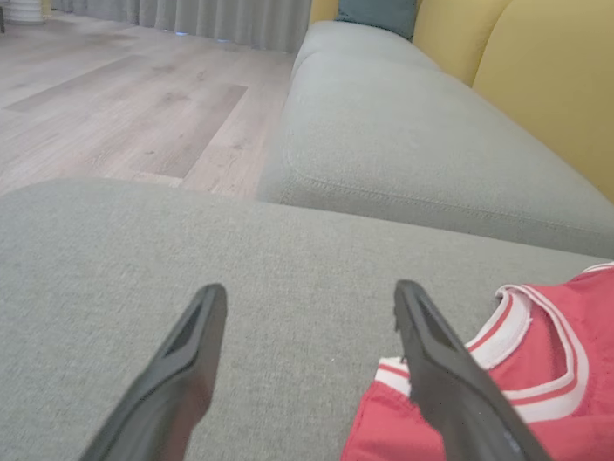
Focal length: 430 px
Operator: distance from camera to the spot at pixel (520, 65), in centimetres? Format: JSON
Robot: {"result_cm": 118.0}
Operator: What's the 3D distance the spot at pixel (142, 224) to the spot at pixel (194, 216), in centimetres? Format: JSON
Robot: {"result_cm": 4.5}
Operator: Which is farther from the spot the photo was taken from, the spot at pixel (62, 64) or the spot at pixel (21, 92)? Format: JSON
Robot: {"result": "spot at pixel (62, 64)"}
Operator: camera to the spot at pixel (272, 385) longer than camera to the spot at pixel (194, 216)? Format: JSON
Robot: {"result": false}
Operator: Please tell me the depth of the spot at pixel (142, 224) as seen from the camera. Measure in centimetres. Format: JSON
Robot: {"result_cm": 34.0}
Operator: Estimate the camera's range to the spot at pixel (186, 101). Measure in centimetres. Format: JSON
Robot: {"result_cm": 189.6}
